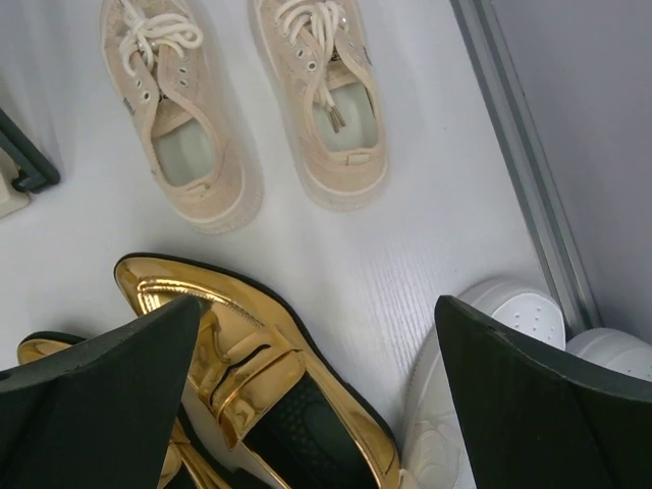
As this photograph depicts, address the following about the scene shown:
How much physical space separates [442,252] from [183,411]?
0.261 m

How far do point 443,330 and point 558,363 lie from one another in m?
0.056

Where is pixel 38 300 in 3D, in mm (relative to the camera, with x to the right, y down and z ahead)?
(-272, 49, 373)

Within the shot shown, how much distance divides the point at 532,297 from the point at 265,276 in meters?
0.232

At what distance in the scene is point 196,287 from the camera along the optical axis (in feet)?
1.070

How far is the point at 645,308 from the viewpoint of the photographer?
33.1cm

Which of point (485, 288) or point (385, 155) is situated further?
point (485, 288)

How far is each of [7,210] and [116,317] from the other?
143mm

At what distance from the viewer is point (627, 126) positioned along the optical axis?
11.72 inches

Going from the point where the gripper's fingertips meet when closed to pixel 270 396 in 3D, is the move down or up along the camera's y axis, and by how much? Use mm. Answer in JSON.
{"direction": "down", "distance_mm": 88}

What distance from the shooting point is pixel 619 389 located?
0.065m

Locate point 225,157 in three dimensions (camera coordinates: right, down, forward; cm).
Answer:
(-7.8, -7.0, 31.0)

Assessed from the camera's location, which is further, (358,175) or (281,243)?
(281,243)

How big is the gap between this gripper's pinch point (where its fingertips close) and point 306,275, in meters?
0.223

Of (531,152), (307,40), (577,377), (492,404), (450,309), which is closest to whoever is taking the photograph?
(577,377)

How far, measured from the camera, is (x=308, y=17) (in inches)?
12.35

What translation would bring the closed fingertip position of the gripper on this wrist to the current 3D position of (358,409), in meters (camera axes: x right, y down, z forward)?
(0.028, 0.101, 0.149)

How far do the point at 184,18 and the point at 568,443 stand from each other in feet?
1.157

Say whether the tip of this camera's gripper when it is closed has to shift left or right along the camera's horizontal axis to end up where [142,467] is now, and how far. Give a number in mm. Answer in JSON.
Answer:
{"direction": "left", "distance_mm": 44}

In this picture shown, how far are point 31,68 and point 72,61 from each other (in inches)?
1.64

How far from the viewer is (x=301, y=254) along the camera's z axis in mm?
374

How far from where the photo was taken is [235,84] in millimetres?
387

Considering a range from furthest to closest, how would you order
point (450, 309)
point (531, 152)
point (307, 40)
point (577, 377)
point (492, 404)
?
point (531, 152), point (307, 40), point (450, 309), point (492, 404), point (577, 377)

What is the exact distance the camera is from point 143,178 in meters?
0.381

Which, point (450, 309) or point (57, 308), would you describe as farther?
point (57, 308)

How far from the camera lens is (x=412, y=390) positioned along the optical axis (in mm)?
348

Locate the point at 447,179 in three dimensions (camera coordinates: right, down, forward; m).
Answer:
(0.115, -0.064, 0.377)
